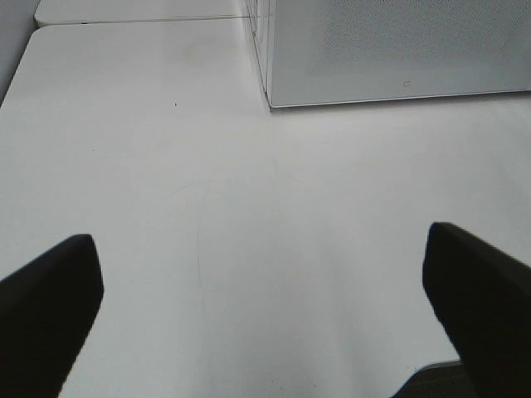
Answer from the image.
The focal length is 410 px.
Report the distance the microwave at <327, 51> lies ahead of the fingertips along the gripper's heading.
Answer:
roughly 0.386m
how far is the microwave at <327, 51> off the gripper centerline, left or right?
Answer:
0.077m right
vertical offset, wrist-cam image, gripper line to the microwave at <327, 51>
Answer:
0.044m up
